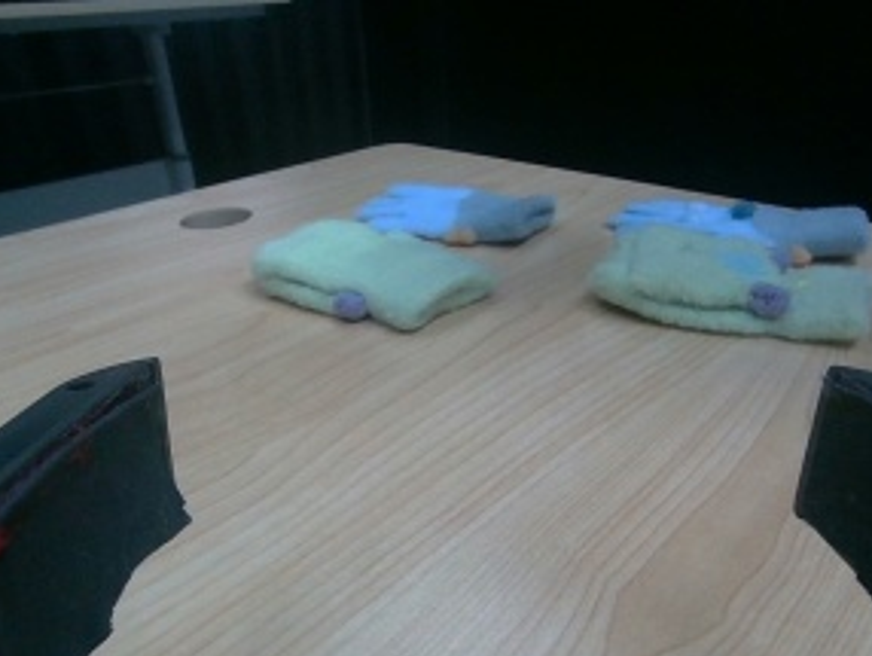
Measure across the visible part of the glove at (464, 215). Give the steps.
Real size ≈ 12.6 cm
Edges: (364, 207), (550, 222)
Size in pixels = sqrt((550 - 364)^2 + (222 - 207)^2) = 187 px
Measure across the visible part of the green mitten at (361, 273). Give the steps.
Real size ≈ 11.2 cm
Edges: (260, 248), (473, 301)
Size in pixels = sqrt((473 - 260)^2 + (301 - 248)^2) = 219 px
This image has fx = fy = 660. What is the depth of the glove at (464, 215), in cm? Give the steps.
Depth = focal length * real size / size in pixels = 660 * 12.6 / 187 = 44.5 cm
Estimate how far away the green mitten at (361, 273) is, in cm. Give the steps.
Depth = focal length * real size / size in pixels = 660 * 11.2 / 219 = 33.8 cm
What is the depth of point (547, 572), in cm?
17.4
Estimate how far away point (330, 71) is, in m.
1.998
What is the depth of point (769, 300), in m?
0.273
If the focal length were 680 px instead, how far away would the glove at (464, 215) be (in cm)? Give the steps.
Depth = focal length * real size / size in pixels = 680 * 12.6 / 187 = 45.8 cm
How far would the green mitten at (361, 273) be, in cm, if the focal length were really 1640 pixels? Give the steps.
Depth = focal length * real size / size in pixels = 1640 * 11.2 / 219 = 83.9 cm
